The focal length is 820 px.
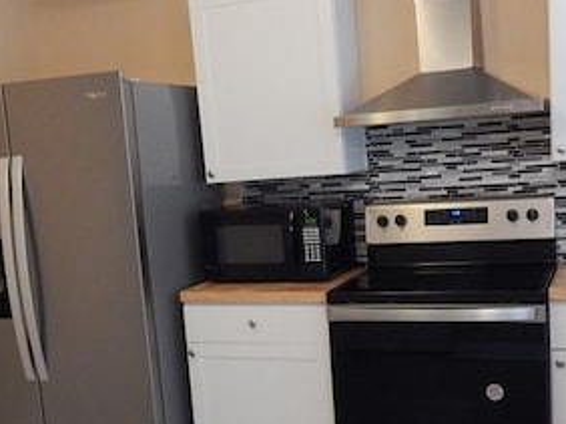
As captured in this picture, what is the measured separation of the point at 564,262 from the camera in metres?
3.07

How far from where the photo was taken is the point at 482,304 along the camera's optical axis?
2535mm

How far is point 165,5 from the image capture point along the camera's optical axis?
142 inches

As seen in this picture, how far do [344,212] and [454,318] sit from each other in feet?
2.52

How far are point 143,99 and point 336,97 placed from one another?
2.27ft

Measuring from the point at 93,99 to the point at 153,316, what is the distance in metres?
0.79

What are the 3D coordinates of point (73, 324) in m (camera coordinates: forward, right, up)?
(3.01, -0.78, -0.42)

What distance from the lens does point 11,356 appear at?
3111 mm

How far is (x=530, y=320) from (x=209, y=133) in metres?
1.40

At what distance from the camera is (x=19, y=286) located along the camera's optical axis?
118 inches

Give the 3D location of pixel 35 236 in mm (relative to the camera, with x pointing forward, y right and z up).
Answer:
(3013, -909, -91)

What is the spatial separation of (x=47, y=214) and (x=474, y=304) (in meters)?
1.54

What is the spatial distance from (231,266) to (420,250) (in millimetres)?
727

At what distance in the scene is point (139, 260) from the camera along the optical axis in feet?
9.54

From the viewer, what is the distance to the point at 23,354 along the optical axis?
304 cm

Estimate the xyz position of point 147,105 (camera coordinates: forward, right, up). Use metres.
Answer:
(2.99, -0.49, 0.38)

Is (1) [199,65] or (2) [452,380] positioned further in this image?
(1) [199,65]

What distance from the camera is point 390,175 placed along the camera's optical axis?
331 cm

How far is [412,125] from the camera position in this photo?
129 inches

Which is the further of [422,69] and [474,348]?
[422,69]
